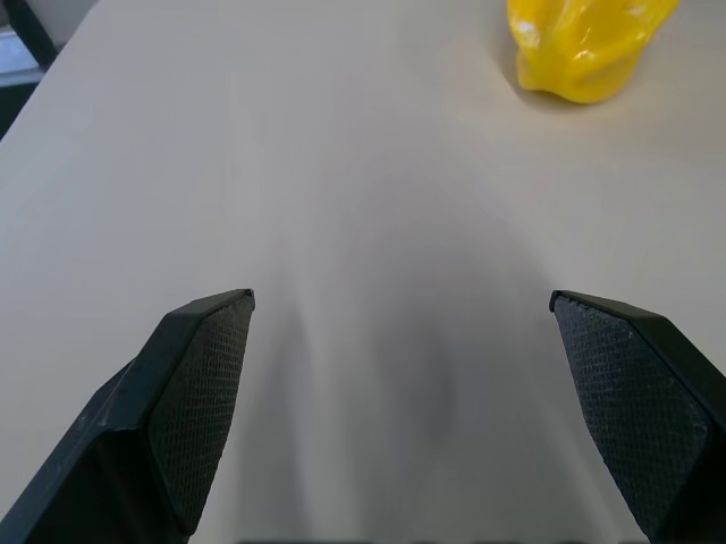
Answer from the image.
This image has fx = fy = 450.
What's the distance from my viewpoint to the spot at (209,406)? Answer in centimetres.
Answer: 7.5 centimetres
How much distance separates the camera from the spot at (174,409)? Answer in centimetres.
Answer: 6.3 centimetres
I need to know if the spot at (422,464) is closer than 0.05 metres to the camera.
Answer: No
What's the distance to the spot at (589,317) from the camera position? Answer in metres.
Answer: 0.087 metres
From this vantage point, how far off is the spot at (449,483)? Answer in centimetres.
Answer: 10.3 centimetres
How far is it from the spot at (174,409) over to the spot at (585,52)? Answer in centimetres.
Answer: 17.3 centimetres
